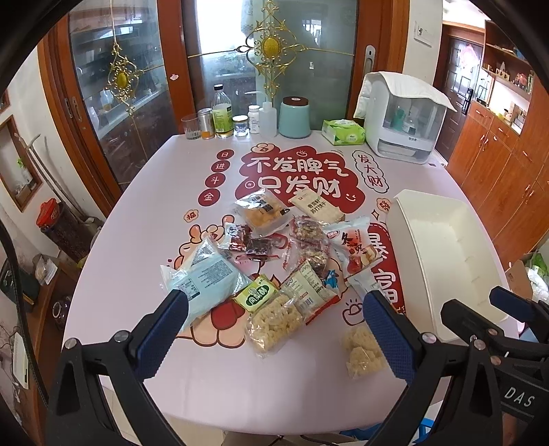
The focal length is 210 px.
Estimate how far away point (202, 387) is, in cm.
24.3
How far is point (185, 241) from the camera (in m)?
0.413
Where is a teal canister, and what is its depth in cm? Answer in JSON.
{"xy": [294, 118], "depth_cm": 62.5}
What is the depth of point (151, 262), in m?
0.379
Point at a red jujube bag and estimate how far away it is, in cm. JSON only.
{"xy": [353, 247], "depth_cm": 33.4}
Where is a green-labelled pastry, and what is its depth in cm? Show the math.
Position in the image: (256, 294)
Edges: (243, 306), (272, 282)
Apparent size = sqrt((272 - 243)^2 + (306 - 282)^2) = 38 px
Actual size ≈ 6.1 cm
Distance from the camera = focal length * actual size / apparent size = 210 * 6.1 / 38 = 33.7 cm
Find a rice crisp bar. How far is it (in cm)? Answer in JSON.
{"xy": [275, 323], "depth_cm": 28.4}
